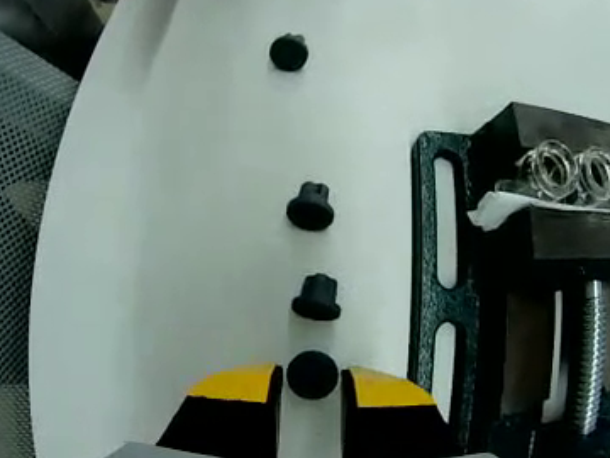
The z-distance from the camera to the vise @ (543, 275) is 111 mm.
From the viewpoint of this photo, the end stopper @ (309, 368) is 126 mm away.
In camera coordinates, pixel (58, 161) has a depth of 158 mm.
